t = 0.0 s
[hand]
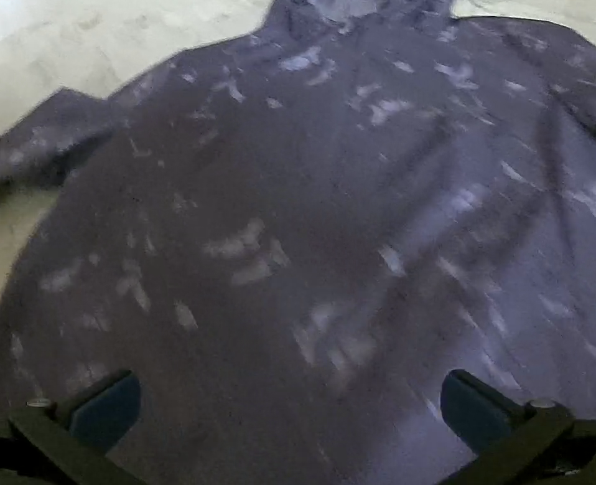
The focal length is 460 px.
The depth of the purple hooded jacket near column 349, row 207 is 26 centimeters.
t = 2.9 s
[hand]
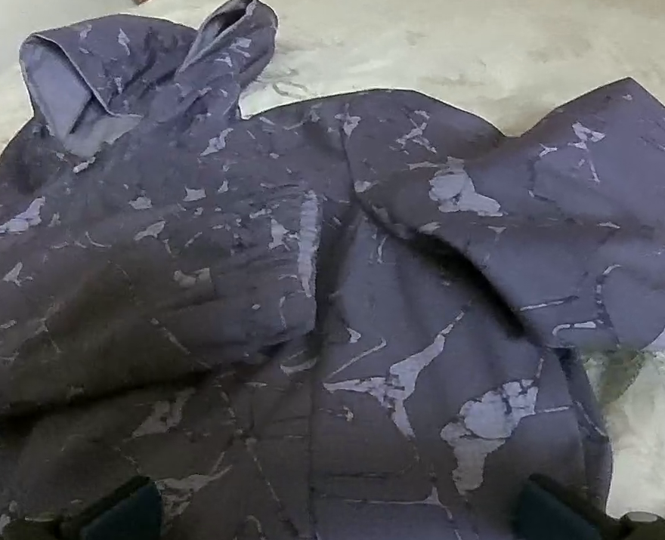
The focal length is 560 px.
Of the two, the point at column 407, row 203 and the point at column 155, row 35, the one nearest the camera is the point at column 407, row 203.
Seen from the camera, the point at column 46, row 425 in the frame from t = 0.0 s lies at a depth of 7 centimeters.
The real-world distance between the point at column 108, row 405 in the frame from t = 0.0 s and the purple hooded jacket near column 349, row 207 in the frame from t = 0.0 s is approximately 19 centimeters.
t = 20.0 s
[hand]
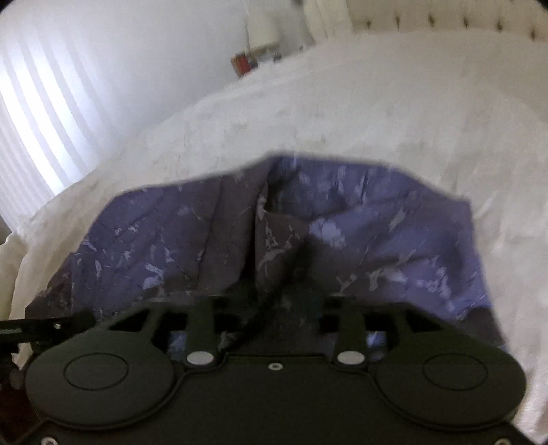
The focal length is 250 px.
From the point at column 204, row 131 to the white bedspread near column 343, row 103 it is 27 centimeters.
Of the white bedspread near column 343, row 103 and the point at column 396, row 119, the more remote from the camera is the white bedspread near column 343, row 103.
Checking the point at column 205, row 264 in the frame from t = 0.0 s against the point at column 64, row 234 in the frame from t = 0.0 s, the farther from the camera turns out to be the point at column 64, row 234 in the frame from t = 0.0 s.
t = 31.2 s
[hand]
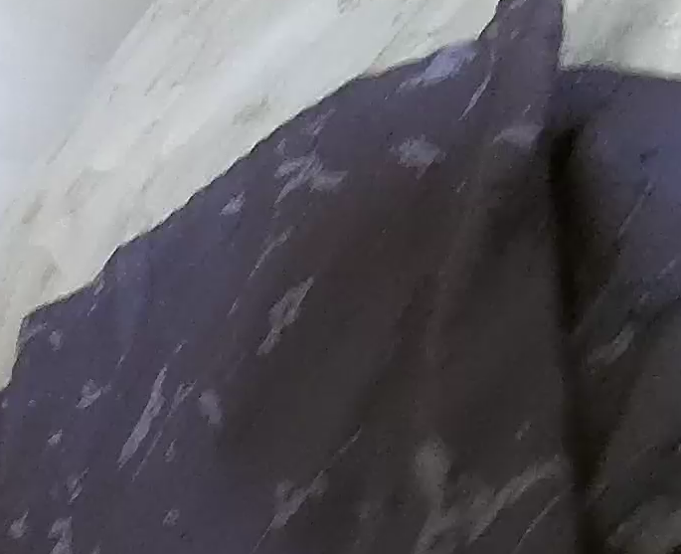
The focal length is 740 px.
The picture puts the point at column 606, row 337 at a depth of 14 centimeters.
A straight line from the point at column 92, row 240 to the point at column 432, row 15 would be 34 centimeters long.
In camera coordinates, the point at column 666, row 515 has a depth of 11 centimeters.
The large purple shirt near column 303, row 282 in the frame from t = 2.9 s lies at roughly 19 centimeters from the camera.
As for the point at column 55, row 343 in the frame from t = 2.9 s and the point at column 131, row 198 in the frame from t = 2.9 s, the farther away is the point at column 131, row 198 in the frame from t = 2.9 s.
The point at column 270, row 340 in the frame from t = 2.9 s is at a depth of 17 centimeters.
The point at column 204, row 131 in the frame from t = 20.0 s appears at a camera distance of 47 centimeters.
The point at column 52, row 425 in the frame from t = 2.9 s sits 17 centimeters from the camera.
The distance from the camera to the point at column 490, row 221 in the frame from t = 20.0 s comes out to 14 centimeters.
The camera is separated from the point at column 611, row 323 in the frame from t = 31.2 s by 14 centimeters.
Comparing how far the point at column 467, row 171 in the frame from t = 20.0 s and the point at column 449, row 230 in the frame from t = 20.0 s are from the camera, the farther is the point at column 467, row 171 in the frame from t = 20.0 s.
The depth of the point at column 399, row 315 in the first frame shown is 21 centimeters.
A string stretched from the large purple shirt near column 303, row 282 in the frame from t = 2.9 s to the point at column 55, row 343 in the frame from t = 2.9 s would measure 10 centimeters.
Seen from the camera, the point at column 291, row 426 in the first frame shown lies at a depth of 19 centimeters.
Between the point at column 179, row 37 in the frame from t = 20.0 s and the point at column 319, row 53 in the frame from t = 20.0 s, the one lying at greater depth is the point at column 179, row 37 in the frame from t = 20.0 s.
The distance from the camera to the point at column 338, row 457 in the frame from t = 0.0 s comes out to 17 centimeters.
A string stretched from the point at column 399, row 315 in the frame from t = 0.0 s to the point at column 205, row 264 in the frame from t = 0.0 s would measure 11 centimeters.
